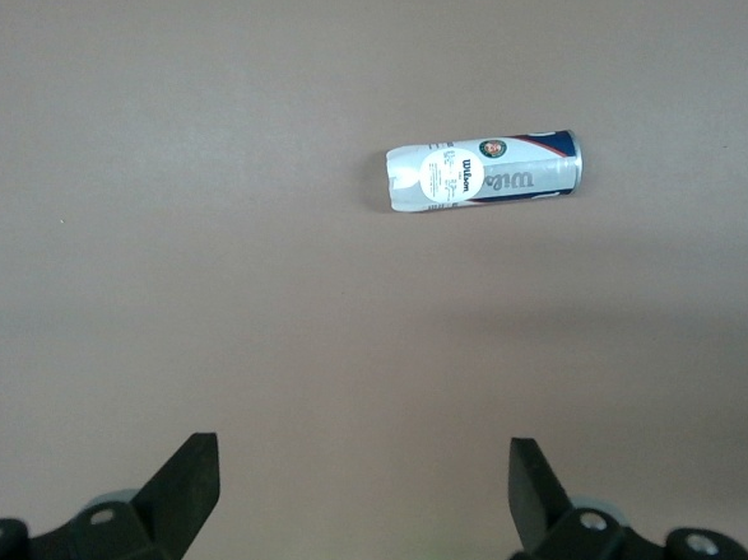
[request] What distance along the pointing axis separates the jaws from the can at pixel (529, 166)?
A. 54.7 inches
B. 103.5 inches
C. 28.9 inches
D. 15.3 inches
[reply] D
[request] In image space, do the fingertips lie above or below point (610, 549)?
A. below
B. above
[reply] B
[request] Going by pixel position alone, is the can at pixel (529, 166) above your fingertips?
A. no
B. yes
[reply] B
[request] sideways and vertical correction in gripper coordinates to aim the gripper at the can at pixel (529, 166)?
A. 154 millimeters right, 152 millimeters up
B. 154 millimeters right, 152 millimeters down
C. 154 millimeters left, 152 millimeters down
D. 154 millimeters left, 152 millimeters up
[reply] A
